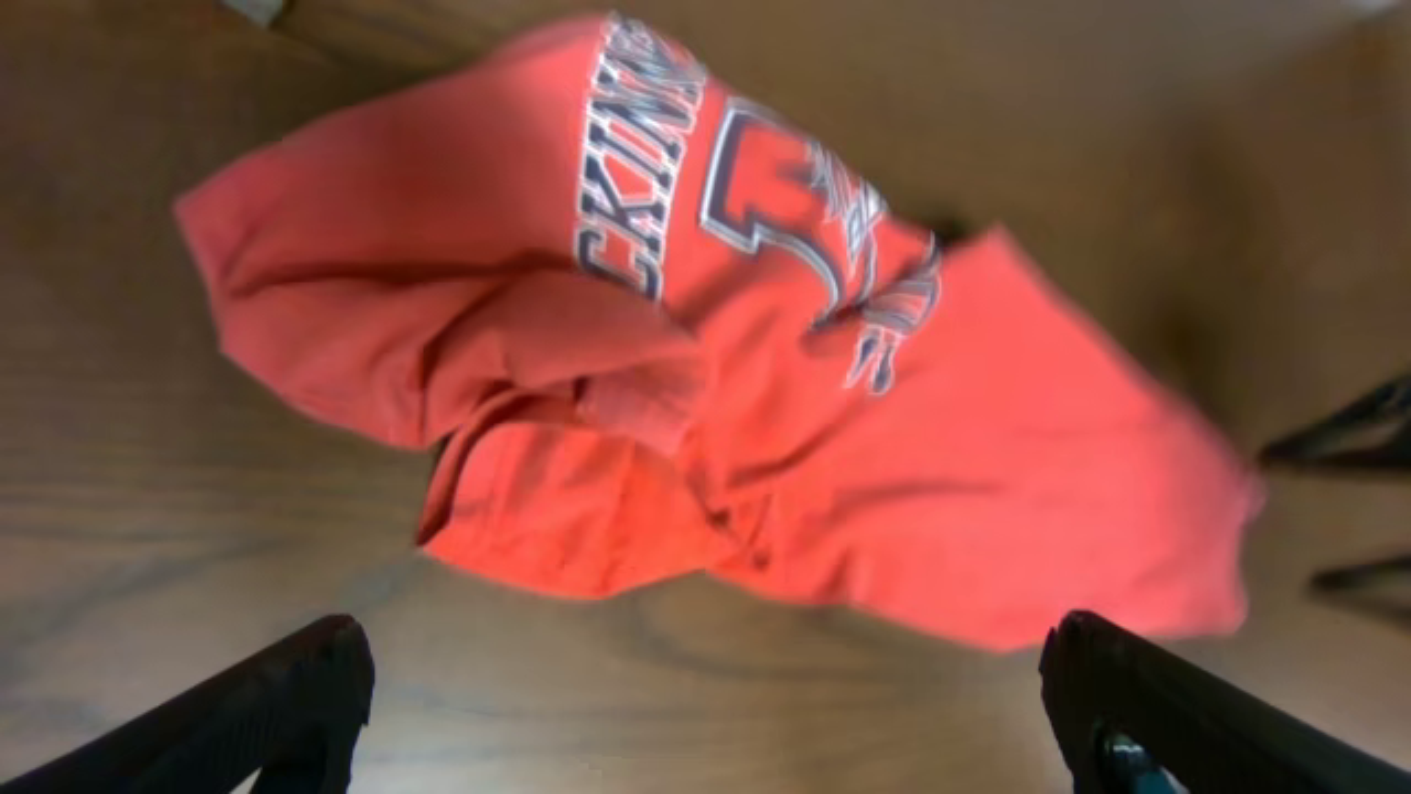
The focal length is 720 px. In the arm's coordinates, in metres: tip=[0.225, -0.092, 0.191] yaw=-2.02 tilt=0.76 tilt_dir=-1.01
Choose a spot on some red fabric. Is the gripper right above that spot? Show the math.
Red fabric: at (552, 265)
Going straight down, the gripper lands at: (465, 563)
Gap right in the image ~ 0.027 m
Gap up in the image ~ 0.122 m
Image right, in the arm's axes = (cos(yaw), sin(yaw)) = (cos(-2.02), sin(-2.02)) = (-0.434, -0.901)
Image up, in the arm's axes = (-sin(yaw), cos(yaw)) = (0.901, -0.434)
Move = gap right * image right + gap up * image up = 0.027 * (-0.434, -0.901) + 0.122 * (0.901, -0.434) = (0.098, -0.077) m
Target = tip + move = (0.225, -0.092) + (0.098, -0.077) = (0.323, -0.169) m
Length of the move = sqrt(0.098**2 + (-0.077)**2) = 0.125 m
Lined up (within 0.02 m)? 0.125 >= 0.02, so no
